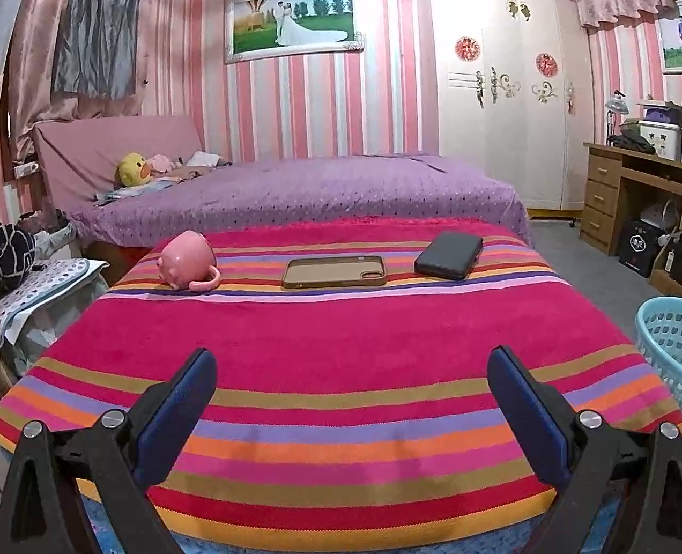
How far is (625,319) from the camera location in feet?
3.50

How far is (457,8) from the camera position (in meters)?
1.84

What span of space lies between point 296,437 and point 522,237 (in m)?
1.21

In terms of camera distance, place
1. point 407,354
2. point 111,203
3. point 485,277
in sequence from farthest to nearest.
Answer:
point 111,203 → point 485,277 → point 407,354

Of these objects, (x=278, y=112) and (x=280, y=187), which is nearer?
(x=280, y=187)

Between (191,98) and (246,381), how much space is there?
3353mm

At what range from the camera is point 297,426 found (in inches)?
9.42

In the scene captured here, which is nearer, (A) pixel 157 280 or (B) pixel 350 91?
(A) pixel 157 280

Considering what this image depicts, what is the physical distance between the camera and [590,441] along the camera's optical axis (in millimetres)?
54

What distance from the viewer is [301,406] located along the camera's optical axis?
0.846ft

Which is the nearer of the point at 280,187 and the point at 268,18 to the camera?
the point at 280,187

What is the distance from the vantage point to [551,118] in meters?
2.14

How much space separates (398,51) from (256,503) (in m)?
3.27

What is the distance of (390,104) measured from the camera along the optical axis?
2.74 metres

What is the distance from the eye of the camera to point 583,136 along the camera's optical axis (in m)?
2.16

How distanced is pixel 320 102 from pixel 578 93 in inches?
94.43

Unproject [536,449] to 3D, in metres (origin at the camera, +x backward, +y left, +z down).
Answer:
(-0.069, -0.052, 0.048)

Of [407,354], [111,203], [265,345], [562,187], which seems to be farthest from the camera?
[562,187]

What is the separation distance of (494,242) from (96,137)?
7.054ft

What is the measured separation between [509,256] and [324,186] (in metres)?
0.93

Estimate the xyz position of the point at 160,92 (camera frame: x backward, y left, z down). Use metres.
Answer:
(-2.260, 1.603, -1.583)

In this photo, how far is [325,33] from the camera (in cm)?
244.7

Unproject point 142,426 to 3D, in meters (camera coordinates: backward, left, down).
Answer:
(-0.069, 0.052, 0.040)
